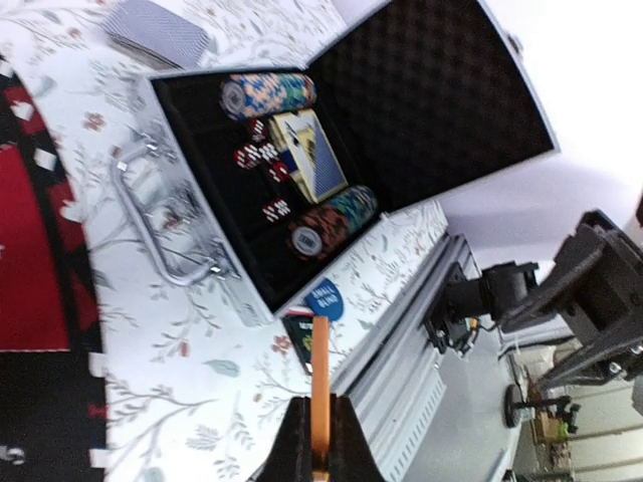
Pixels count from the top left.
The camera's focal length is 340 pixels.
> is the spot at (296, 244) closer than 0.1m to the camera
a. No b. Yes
a
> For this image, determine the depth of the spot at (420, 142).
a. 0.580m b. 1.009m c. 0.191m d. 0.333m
d
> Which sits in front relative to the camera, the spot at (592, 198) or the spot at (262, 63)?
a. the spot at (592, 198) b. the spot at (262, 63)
b
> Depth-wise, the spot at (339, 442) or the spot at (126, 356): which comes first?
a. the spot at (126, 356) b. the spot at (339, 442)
b
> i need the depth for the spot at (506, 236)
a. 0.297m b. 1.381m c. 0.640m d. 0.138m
c
